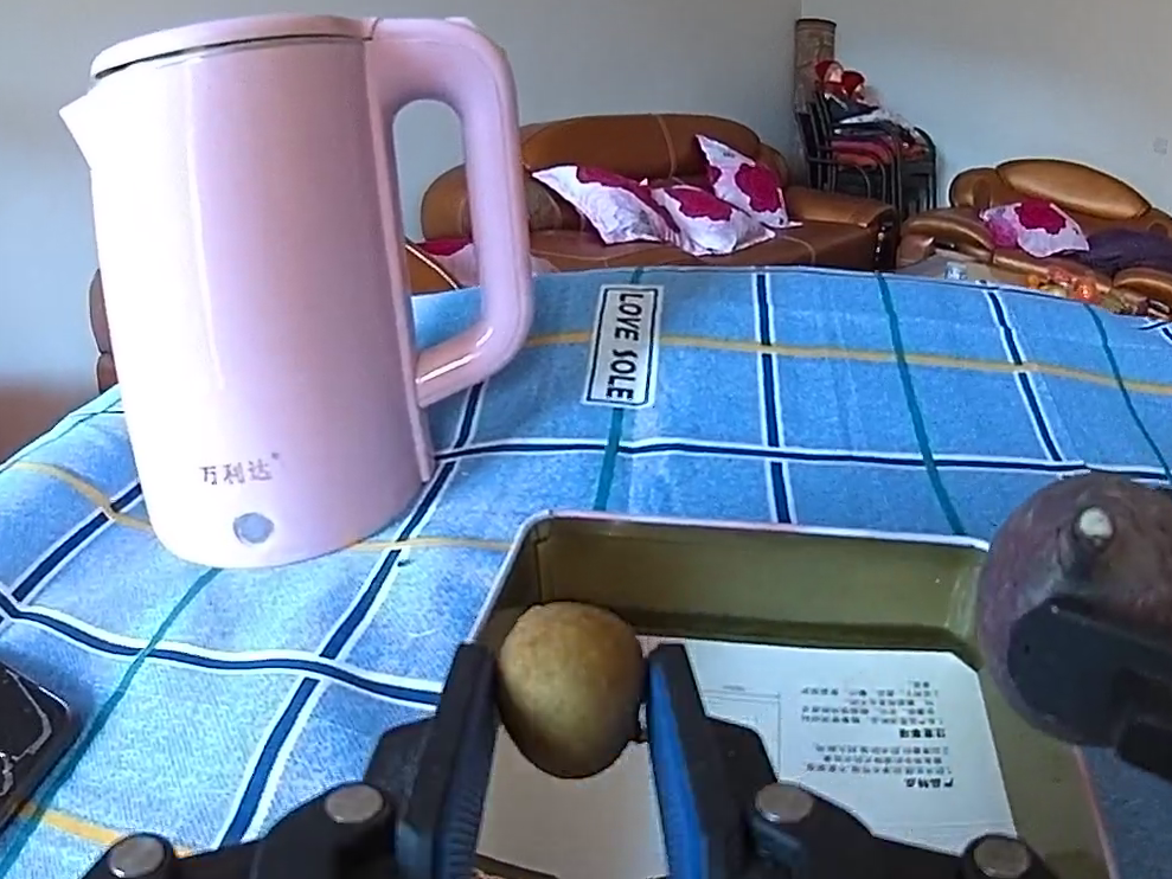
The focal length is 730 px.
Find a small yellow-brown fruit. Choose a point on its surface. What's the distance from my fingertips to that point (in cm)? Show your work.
Where the fingertips would meet: at (568, 672), depth ≈ 13.1 cm
Small yellow-brown fruit: at (567, 659), depth ≈ 10.8 cm
Ahead = object depth - fingertip depth = 10.8 - 13.1 = -2.3 cm
Right of the fingertips ≈ 0.0 cm
Down from the fingertips ≈ -0.8 cm
Total distance = √(ahead² + right² + down²) = √((-2.3)² + 0.0² + (-0.8)²) = 2.4 cm
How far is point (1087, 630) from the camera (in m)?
0.08
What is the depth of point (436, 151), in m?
2.38
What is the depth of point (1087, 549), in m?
0.09
